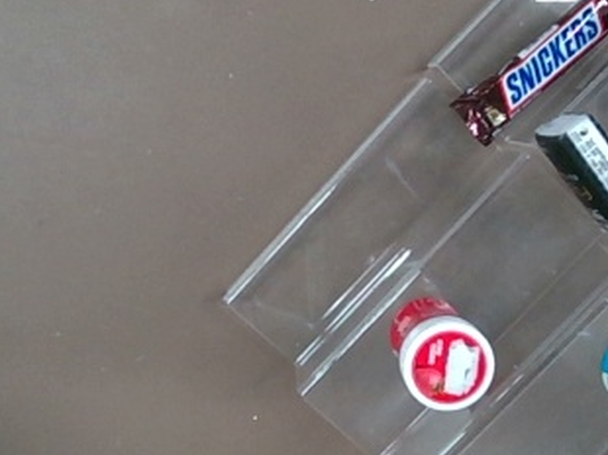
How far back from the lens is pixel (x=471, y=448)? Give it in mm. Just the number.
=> 541
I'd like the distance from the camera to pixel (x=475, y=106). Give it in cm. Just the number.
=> 51
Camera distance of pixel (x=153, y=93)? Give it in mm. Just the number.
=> 583
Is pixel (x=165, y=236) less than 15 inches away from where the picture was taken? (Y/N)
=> N.
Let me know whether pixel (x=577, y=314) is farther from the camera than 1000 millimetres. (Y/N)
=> N.
